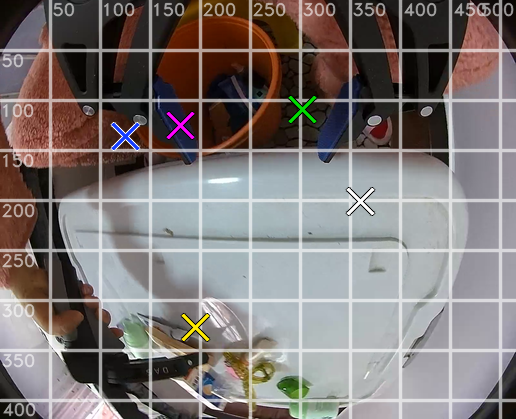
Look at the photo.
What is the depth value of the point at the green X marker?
431 mm
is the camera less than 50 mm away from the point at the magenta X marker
No
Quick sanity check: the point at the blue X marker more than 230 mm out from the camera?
Yes
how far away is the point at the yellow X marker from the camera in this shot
223 mm
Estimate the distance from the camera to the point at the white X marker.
135 mm
